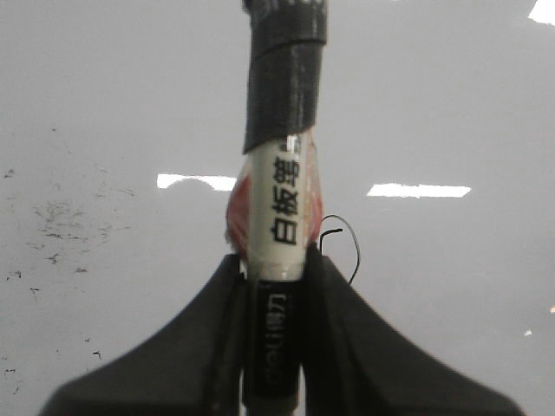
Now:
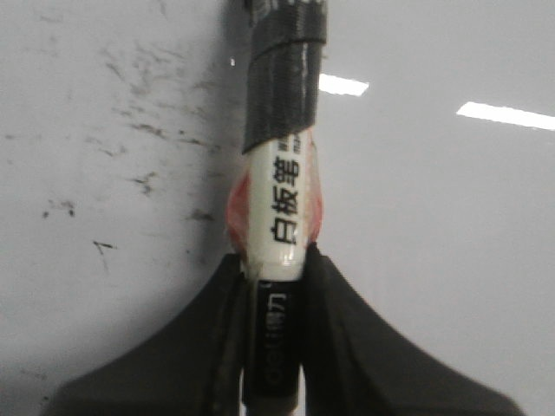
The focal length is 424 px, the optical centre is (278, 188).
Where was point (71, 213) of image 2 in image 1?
[20, 276]
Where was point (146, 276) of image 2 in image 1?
[57, 301]
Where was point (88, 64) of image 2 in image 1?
[25, 213]
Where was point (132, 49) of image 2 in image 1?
[44, 204]
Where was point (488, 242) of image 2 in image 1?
hidden
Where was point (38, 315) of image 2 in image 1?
[7, 326]
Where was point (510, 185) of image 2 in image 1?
hidden
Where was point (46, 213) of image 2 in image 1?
[9, 278]
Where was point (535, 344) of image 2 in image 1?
hidden
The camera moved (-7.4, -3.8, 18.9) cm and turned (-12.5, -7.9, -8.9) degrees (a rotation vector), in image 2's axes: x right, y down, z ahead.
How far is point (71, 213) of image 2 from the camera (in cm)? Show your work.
Same point in image 1: (20, 276)
Lens distortion: small
Without the rotation = (20, 276) rotated by (12.5, 7.9, 8.9) degrees = (94, 147)
Parallax in y = 147 - 213 = -66 px
Pixels from centre = 147 - 188 = -41 px
Depth = (focal length × move down - pixels from centre × move ahead) / parallax = (424 × (-3.8) - (-41) × 18.9) / (-66) = (-1611.2 - (-774.9)) / (-66) = -836.3 / (-66) = 12.7 cm
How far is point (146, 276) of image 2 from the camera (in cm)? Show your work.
Same point in image 1: (57, 301)
Lens distortion: small
Without the rotation = (57, 301) rotated by (12.5, 7.9, 8.9) degrees = (125, 174)
Parallax in y = 174 - 276 = -102 px
Pixels from centre = 174 - 188 = -14 px
Depth = (focal length × move down - pixels from centre × move ahead) / parallax = (424 × (-3.8) - (-14) × 18.9) / (-102) = (-1611.2 - (-264.6)) / (-102) = -1346.6 / (-102) = 13.2 cm
